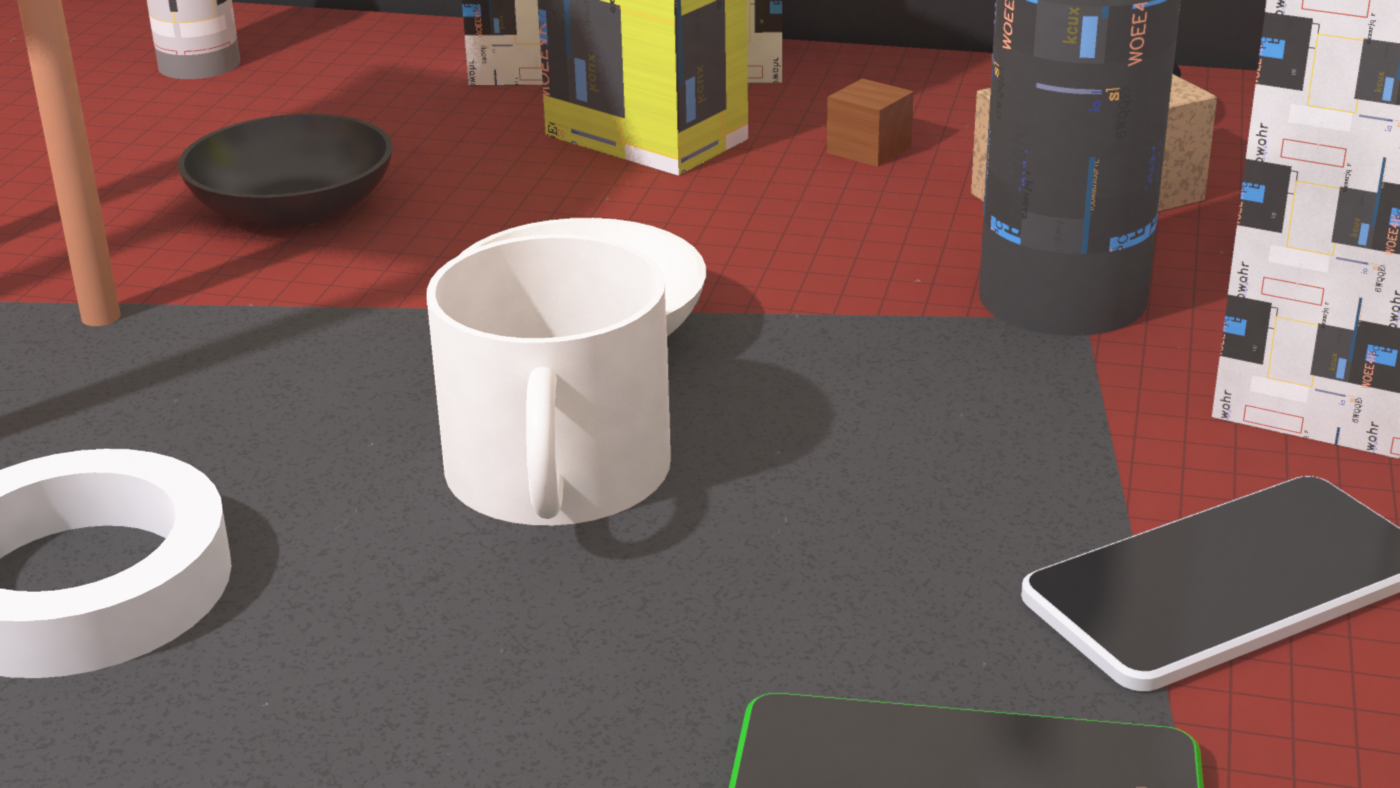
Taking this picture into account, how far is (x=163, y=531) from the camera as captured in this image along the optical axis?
0.732 metres

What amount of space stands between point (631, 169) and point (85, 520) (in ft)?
1.260

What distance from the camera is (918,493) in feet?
2.460

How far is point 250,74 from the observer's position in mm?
1156

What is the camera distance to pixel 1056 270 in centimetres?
84.3

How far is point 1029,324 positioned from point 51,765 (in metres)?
0.451

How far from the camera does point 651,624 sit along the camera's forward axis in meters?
0.681

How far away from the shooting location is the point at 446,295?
0.751 metres

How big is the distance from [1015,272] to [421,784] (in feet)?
1.229

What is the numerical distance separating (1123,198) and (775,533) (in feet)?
0.741

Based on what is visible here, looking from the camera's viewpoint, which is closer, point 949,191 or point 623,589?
point 623,589

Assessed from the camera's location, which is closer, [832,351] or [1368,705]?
[1368,705]

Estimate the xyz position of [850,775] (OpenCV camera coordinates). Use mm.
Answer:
(46, 117, 599)

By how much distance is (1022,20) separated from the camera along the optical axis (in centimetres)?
80.0

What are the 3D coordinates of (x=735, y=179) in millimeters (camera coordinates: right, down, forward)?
(18, -111, 1010)

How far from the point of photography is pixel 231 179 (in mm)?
1000

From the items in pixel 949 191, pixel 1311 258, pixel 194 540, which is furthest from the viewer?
pixel 949 191

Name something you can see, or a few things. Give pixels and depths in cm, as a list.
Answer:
- block [869, 122]: 101.2 cm
- mug [551, 378]: 69.4 cm
